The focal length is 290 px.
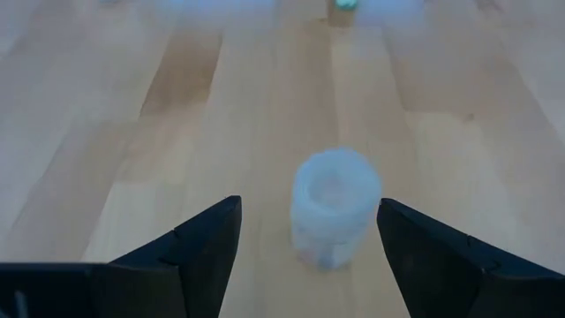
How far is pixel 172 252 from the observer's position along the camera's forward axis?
0.07m

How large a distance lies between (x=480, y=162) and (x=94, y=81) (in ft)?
0.94

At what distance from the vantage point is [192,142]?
191mm

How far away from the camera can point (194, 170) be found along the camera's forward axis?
0.18 meters

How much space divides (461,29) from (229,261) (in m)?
0.28

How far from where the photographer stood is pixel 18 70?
0.24 m

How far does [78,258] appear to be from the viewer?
0.15 meters

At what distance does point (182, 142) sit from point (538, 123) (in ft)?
0.79

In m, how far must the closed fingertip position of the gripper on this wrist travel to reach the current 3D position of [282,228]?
0.05

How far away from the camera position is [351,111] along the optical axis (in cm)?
20.1

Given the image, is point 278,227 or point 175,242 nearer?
point 175,242

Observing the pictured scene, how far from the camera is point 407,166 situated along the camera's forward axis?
17.6cm

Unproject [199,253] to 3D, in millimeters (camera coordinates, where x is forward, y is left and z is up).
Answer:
(65, 19, -21)

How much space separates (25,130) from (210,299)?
8.66 inches

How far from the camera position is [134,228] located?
6.30 inches

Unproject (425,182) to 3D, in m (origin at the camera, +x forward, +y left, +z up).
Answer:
(0.170, -0.084, -0.012)

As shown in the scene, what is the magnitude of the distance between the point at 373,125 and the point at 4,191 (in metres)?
0.24

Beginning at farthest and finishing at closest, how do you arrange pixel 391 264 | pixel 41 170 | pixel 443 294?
pixel 41 170 > pixel 391 264 > pixel 443 294

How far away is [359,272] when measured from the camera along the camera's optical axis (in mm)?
144

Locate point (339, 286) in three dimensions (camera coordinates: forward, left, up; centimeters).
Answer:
(14.1, -2.7, -6.2)

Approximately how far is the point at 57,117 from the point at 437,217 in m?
0.26

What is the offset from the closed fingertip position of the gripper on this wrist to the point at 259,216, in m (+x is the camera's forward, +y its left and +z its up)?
(0.052, 0.024, -0.012)

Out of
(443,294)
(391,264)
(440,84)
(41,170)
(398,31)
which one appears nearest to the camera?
(443,294)

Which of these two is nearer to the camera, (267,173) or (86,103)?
(267,173)

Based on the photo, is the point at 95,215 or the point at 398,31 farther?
the point at 398,31

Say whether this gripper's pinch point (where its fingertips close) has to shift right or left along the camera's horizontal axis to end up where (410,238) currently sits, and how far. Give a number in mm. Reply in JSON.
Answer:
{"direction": "right", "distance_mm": 26}

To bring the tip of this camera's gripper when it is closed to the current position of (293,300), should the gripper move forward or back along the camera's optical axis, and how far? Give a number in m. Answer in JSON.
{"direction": "forward", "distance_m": 0.029}
